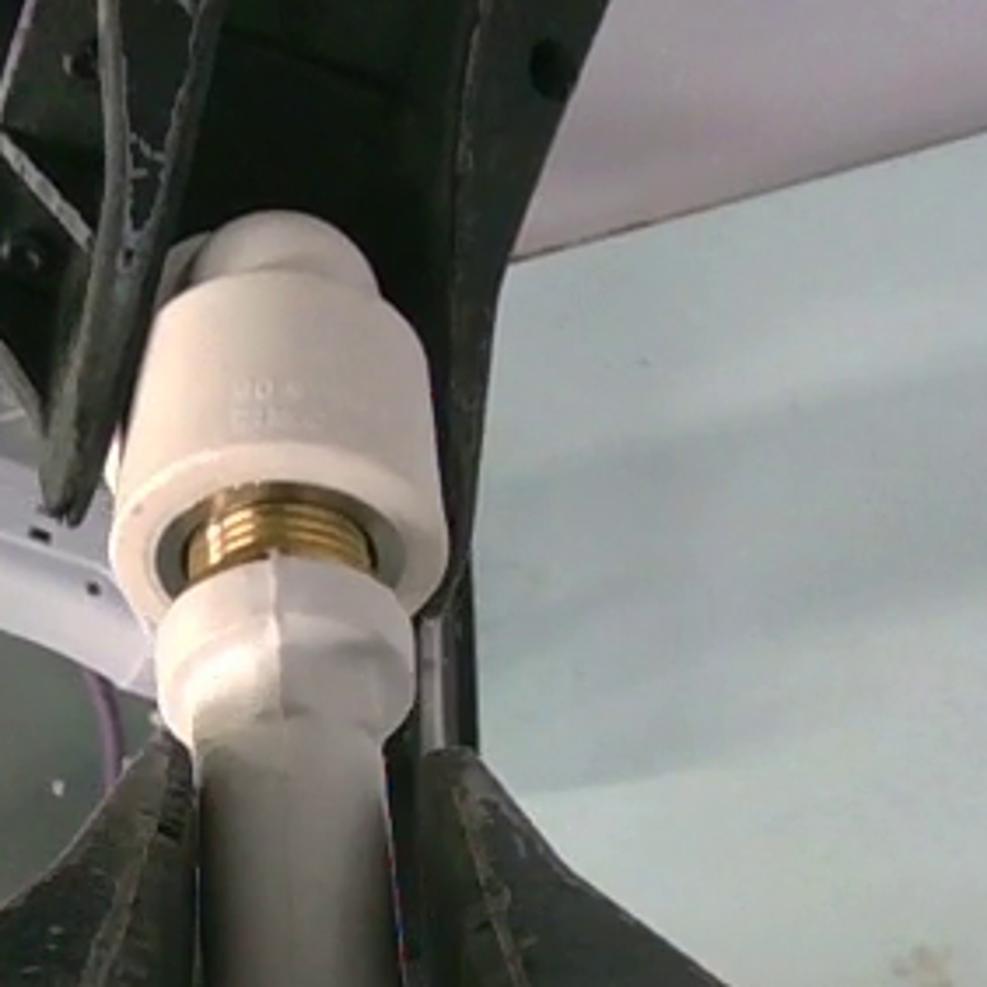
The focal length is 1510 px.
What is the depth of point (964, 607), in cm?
59.9
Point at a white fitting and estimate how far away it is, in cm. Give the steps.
Pixel: (285, 397)
Edges: (129, 421), (433, 409)
Size in pixels = sqrt((433 - 129)^2 + (421 - 409)^2) = 304 px
Physical size ≈ 3.3 cm
Depth = focal length * physical size / size in pixels = 1510 * 3.3 / 304 = 16.4 cm
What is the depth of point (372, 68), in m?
0.227
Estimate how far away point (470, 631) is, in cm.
68.9
